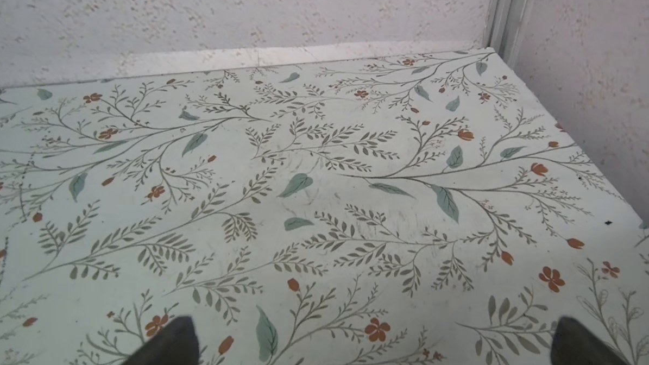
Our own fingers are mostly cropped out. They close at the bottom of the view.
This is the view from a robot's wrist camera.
the fabric at pixel x=374, y=219 z-depth = 29.5 cm.
